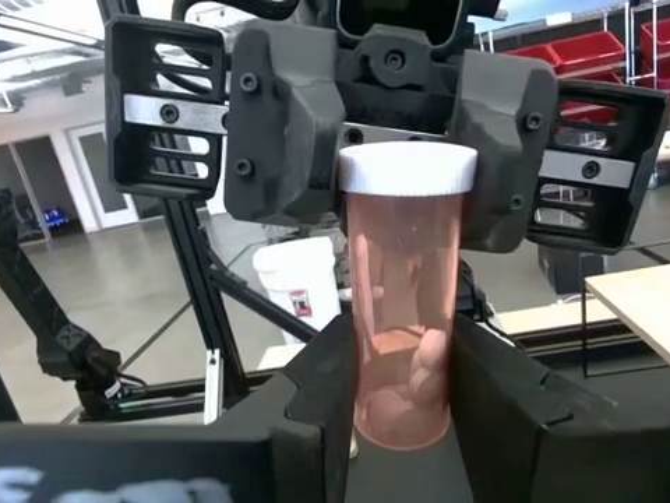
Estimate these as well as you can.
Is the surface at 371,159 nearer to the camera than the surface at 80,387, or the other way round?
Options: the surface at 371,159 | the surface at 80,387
the surface at 371,159
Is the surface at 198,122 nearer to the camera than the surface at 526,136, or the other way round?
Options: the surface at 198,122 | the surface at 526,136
the surface at 526,136
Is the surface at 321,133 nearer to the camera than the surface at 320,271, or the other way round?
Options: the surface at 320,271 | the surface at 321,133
the surface at 321,133
